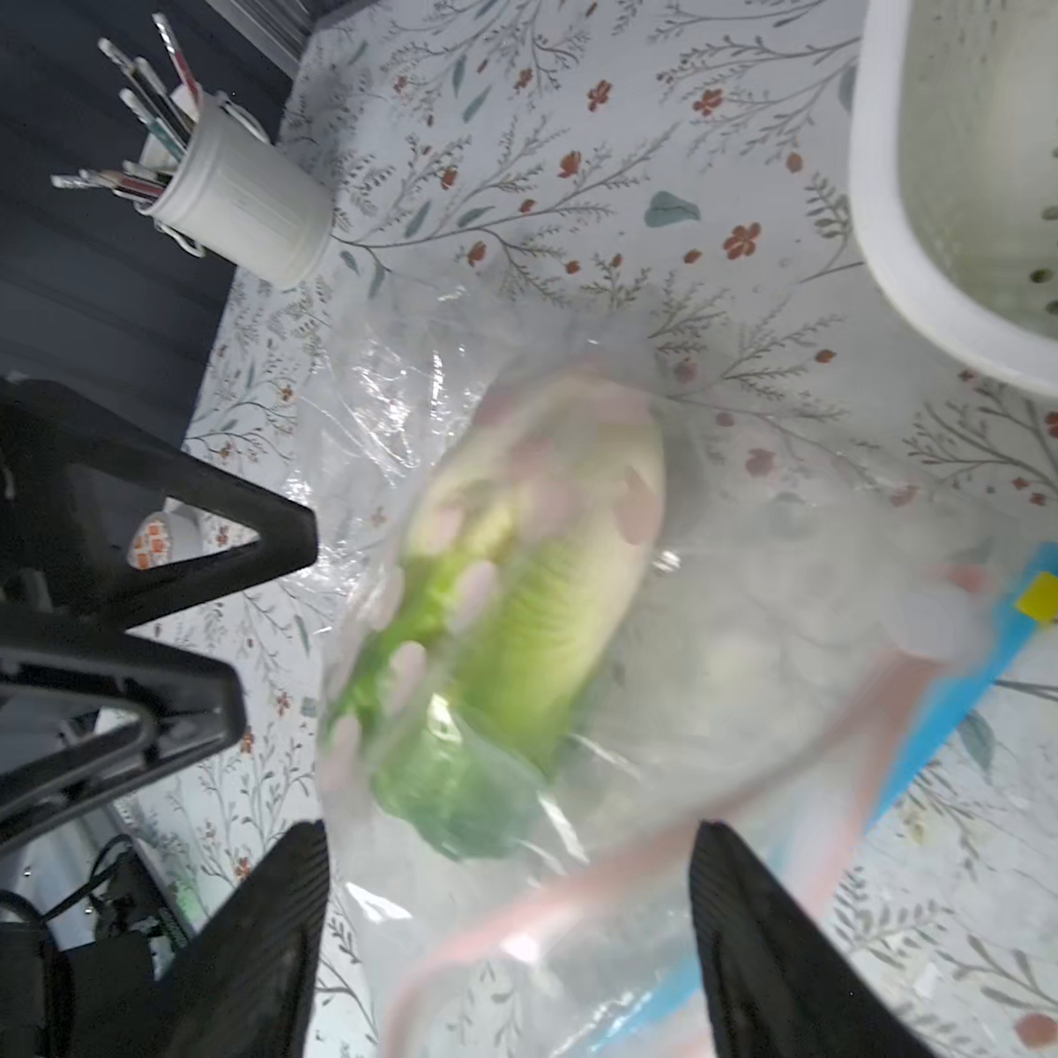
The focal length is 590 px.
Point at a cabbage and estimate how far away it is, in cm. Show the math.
Location: (532, 531)
Opposite edges: (399, 558), (603, 651)
Size in the image = √((603 − 399)² + (651 − 558)²) = 224 px
Real size ≈ 7.9 cm
Depth = focal length × real size / size in the image = 590 × 7.9 / 224 = 20.8 cm
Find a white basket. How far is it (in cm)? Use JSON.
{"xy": [1037, 226], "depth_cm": 20.5}
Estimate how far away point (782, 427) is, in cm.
24.9
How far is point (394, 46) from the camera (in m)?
0.496
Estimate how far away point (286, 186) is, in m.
0.457
